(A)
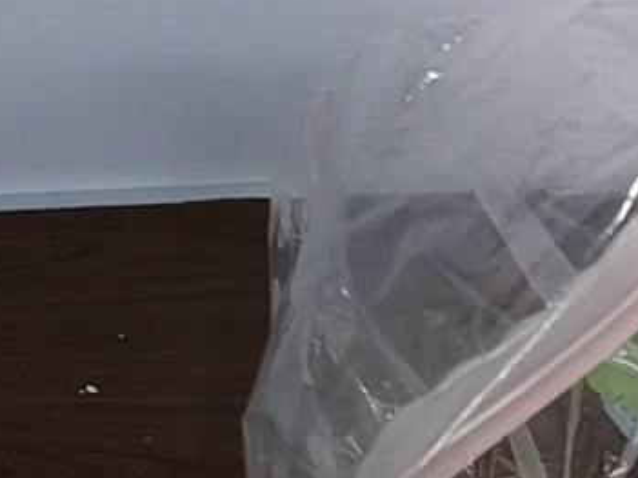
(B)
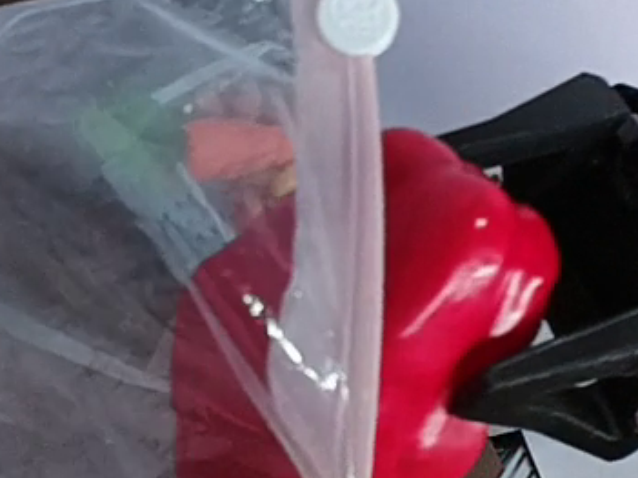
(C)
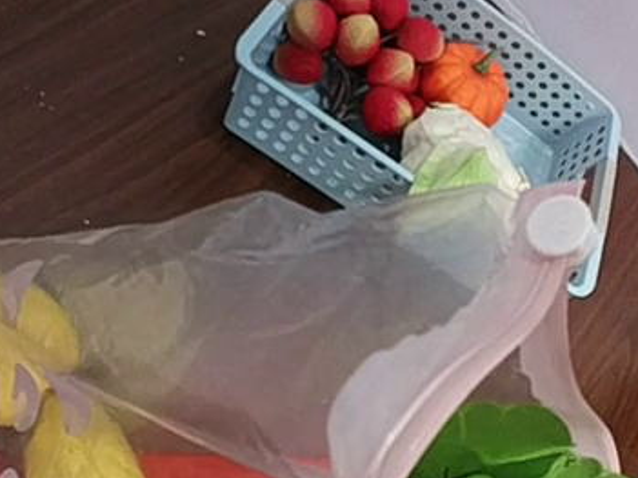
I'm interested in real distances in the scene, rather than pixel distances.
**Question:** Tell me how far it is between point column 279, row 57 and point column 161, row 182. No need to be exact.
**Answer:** 5in.

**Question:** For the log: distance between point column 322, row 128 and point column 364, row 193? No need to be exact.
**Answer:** 2in.

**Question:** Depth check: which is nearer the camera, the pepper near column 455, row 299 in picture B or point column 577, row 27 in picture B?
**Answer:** The pepper near column 455, row 299 in picture B.

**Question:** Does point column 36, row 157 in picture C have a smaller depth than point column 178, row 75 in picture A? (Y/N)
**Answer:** Y.

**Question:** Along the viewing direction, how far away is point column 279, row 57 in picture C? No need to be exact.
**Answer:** 18in.

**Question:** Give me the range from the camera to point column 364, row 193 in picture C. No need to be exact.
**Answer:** 16in.

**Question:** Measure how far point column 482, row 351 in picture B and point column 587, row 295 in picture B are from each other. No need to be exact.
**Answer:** 3in.

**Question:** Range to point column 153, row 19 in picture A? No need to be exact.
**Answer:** 17in.

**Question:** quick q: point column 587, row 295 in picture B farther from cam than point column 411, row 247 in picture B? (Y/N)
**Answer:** Y.

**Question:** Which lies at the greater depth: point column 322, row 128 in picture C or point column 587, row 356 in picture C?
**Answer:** Point column 587, row 356 in picture C.

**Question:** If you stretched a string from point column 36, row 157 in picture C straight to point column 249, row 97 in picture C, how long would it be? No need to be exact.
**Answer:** 6in.

